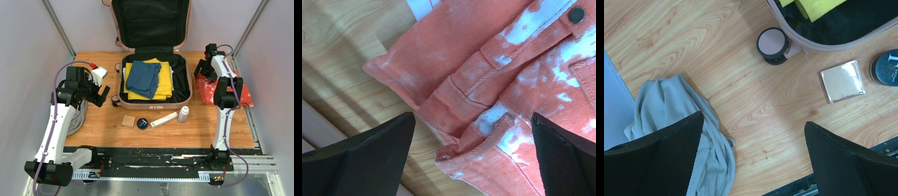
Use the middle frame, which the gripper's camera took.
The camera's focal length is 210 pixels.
(1) Is the arm lined up on the orange denim garment at column 566, row 71, give or take 40 mm?
Solution: no
(2) How much left-right adjustment before the fingers are lined up with the dark snap button at column 576, row 14?
Solution: Roughly 52 mm to the right.
(3) if the hand moves 20 mm straight ahead, does it still fall short of the dark snap button at column 576, row 14
Solution: no
(4) How far does the hand have to reach forward to get level with the orange denim garment at column 566, row 71?
Solution: 7 mm more.
